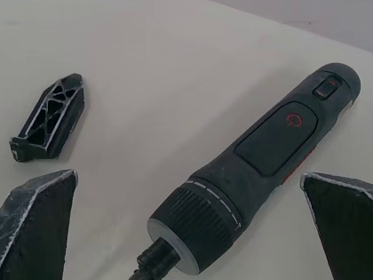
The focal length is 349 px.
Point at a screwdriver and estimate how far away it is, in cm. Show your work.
Pixel: (254, 172)
Edge pixels: (193, 173), (248, 225)
Span in the image = sqrt((248 - 193)**2 + (225 - 173)**2) = 76 px
True span ~ 3.8 cm
Depth = focal length * true span / span in the image = 349 * 3.8 / 76 = 17.4 cm
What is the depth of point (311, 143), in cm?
20.2
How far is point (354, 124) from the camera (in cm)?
25.4
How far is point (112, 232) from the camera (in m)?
0.196
